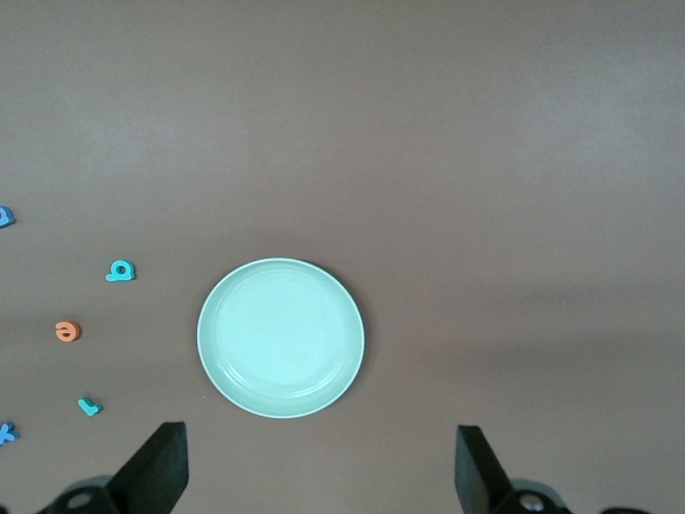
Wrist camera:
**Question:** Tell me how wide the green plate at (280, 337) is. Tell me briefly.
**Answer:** The green plate at (280, 337) has a width of 19.9 cm.

